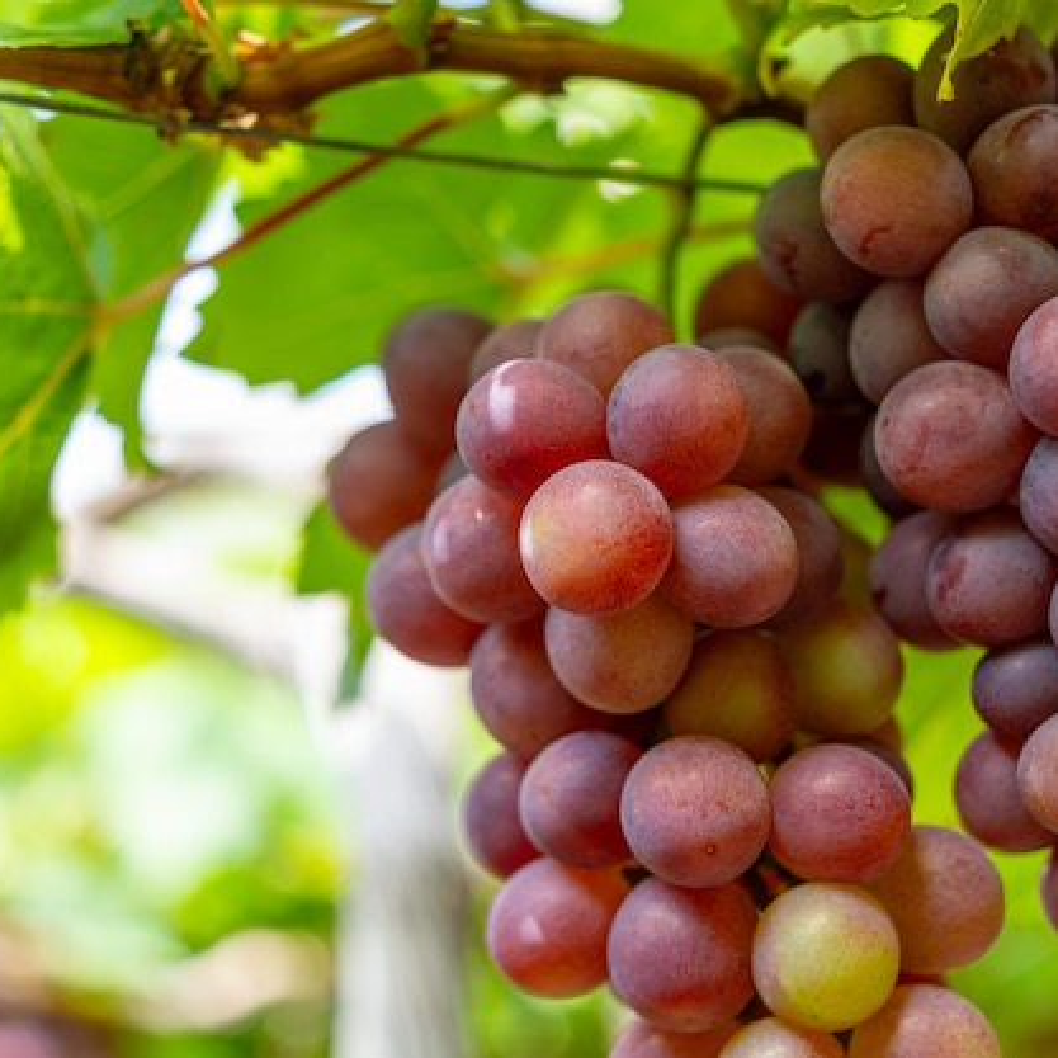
How much distance separates the camera from the bunch of grapes at (663,681)?
(A) 0.37 metres
(B) 0.21 metres
A
